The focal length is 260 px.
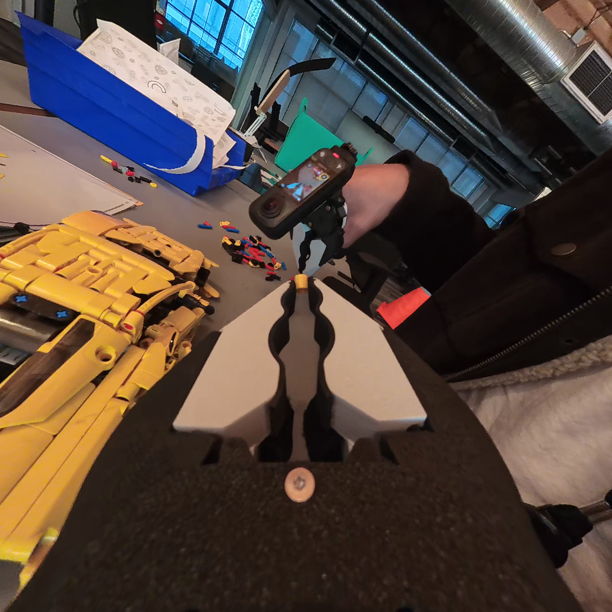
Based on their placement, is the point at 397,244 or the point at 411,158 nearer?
the point at 411,158

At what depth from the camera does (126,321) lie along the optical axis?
0.13m

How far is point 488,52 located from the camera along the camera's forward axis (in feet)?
11.94

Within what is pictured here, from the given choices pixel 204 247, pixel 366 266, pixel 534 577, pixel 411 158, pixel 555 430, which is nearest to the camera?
pixel 534 577

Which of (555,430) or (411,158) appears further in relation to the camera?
(411,158)

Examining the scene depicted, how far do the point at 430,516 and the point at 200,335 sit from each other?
0.23 m

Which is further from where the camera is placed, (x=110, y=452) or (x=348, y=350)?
(x=348, y=350)

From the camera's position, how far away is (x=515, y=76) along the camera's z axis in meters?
3.70

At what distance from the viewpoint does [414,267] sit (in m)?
0.40

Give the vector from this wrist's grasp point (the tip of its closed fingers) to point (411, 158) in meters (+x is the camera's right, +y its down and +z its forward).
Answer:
(0.130, -0.168, 0.164)

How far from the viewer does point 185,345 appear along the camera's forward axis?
0.635 ft

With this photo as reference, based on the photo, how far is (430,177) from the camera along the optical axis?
0.31 m

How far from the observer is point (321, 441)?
215 mm

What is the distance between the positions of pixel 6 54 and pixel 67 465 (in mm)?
3726

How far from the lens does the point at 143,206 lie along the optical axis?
1.147 feet

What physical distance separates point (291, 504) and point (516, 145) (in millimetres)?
6526

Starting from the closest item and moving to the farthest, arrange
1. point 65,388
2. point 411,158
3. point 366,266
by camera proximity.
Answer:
point 65,388, point 411,158, point 366,266

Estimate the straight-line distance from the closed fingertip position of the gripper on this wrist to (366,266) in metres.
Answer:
0.36

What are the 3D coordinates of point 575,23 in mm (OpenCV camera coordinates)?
(2912, -3046, 2771)

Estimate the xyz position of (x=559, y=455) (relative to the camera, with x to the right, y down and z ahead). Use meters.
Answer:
(0.173, 0.102, 0.175)

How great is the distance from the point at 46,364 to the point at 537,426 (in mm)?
302

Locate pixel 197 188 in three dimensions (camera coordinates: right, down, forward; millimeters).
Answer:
(-191, -207, 451)

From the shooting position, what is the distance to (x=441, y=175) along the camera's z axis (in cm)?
32.1

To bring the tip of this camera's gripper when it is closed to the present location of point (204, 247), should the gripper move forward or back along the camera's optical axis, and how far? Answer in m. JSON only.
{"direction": "forward", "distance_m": 0.202}

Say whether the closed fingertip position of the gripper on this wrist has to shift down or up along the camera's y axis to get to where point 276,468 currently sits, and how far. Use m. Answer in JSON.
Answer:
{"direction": "down", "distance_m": 0.047}

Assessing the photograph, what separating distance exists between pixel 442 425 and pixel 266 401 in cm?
4.5

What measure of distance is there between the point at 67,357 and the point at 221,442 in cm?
9.7
